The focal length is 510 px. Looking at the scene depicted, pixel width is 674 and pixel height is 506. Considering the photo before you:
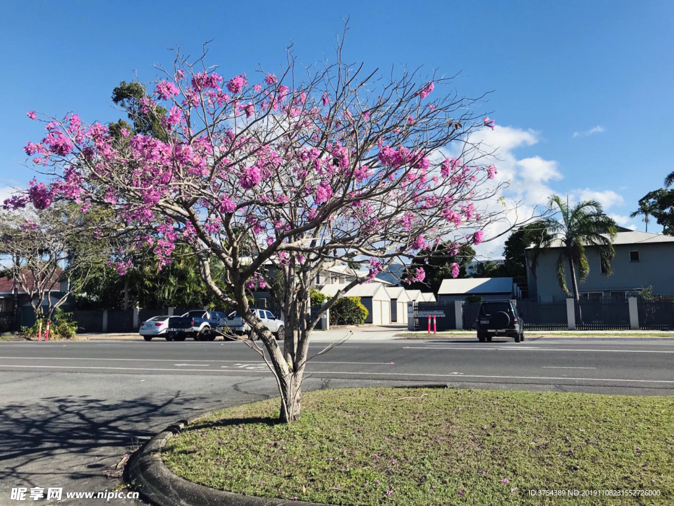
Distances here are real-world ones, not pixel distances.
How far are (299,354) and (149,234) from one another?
2.84m

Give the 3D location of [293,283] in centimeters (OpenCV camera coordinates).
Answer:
(-58, 40, 670)

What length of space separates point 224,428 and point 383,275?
3381mm

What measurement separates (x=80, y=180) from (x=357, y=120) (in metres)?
3.46

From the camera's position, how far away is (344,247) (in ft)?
18.3

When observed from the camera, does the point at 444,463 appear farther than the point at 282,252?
No

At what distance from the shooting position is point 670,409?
653 centimetres

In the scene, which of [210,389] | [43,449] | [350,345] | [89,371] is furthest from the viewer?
[350,345]

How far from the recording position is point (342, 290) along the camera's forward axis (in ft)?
21.2

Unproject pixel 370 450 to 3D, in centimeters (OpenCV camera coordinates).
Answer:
(34, 199, 510)

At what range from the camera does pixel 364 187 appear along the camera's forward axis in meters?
5.38

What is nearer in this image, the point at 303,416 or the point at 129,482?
the point at 129,482

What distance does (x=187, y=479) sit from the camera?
15.4ft

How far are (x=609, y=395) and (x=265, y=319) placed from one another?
2047 cm

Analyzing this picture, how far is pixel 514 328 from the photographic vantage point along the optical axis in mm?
21016

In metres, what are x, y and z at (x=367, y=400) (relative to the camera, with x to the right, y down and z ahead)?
(0.46, 2.20, 7.53)

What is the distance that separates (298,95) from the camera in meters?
6.87

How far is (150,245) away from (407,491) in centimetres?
494

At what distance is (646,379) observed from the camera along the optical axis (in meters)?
10.0

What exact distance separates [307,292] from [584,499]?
3814 mm

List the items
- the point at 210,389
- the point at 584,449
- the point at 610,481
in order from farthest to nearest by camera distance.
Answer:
1. the point at 210,389
2. the point at 584,449
3. the point at 610,481

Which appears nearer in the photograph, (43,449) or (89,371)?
(43,449)

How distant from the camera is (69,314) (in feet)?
109
